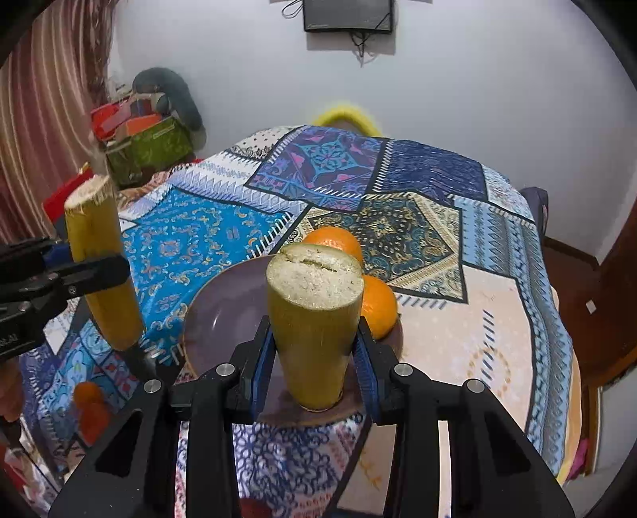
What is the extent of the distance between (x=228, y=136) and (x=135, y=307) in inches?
57.68

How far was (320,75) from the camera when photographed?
921 millimetres

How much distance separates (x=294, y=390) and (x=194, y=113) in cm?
156.3

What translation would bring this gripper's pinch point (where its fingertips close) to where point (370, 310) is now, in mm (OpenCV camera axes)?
(44, 0, 55)

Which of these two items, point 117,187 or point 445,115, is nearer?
point 445,115

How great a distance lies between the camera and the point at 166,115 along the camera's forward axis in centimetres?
109.8

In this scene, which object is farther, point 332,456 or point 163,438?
point 332,456

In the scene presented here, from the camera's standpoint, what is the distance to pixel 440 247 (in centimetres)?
29.9

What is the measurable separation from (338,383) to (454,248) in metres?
0.264

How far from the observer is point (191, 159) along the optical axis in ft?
4.681

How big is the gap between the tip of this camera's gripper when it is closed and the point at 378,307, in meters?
0.076

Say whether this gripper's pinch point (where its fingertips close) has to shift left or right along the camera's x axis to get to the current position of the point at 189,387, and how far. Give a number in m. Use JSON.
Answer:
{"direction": "left", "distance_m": 0.043}

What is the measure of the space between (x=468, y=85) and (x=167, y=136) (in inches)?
63.71

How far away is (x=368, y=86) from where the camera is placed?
35.61 inches

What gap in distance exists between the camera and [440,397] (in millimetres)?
63

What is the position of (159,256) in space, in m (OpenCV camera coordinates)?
(-0.200, -0.011, 0.280)

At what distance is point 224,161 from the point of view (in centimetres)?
42.6

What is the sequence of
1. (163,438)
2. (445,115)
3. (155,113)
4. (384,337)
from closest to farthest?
(163,438), (384,337), (445,115), (155,113)

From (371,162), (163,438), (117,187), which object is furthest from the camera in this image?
(117,187)

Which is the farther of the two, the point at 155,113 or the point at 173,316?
the point at 155,113

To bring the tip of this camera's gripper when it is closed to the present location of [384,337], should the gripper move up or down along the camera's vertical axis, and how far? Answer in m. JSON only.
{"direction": "down", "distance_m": 0.028}

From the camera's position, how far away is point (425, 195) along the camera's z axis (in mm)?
343

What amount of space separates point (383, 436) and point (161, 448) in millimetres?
164

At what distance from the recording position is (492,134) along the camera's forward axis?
2.710 ft

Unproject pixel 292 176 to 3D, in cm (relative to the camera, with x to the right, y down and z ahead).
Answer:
(-3.2, -15.1, 40.7)

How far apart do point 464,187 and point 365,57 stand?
3.000 feet

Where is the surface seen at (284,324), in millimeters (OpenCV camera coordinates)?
(-10, 22, 88)
